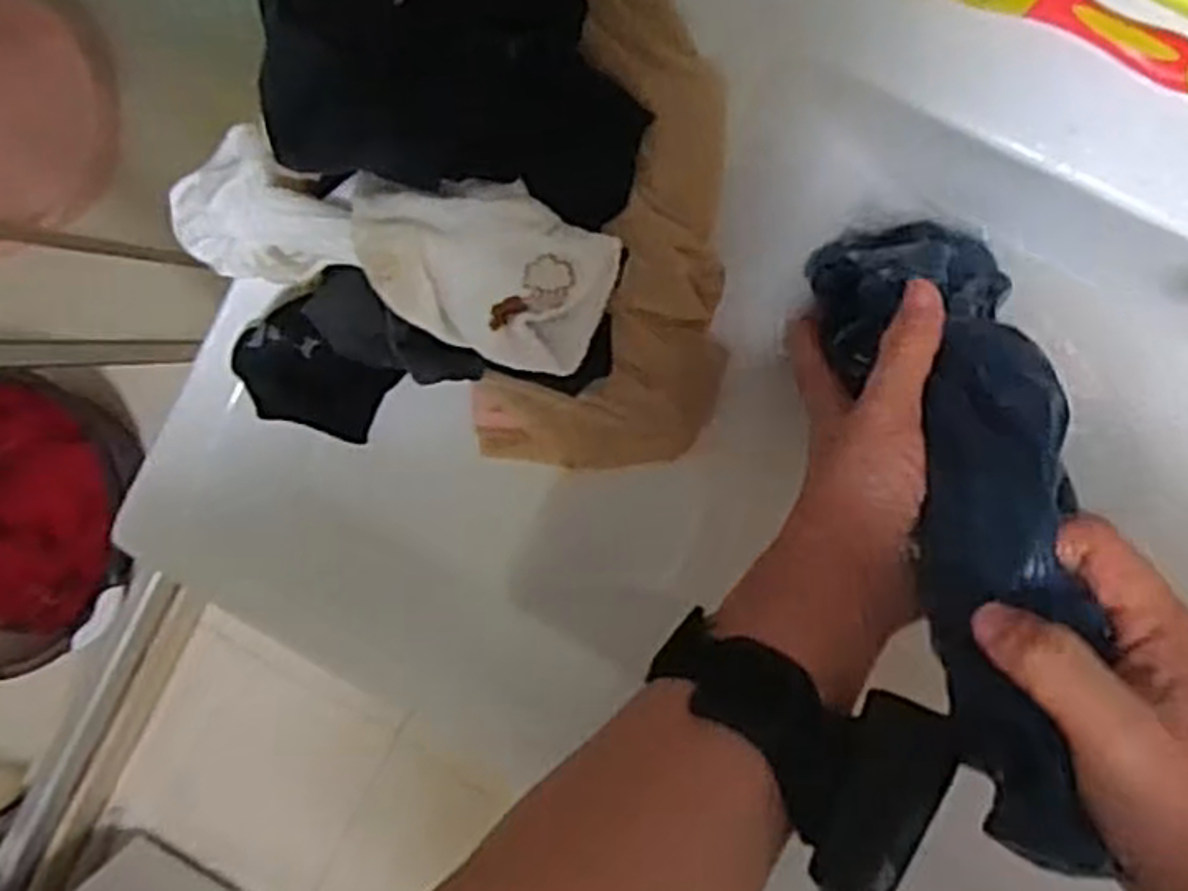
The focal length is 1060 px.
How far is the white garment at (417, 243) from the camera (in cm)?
44.3
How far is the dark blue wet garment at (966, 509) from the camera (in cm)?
44.9
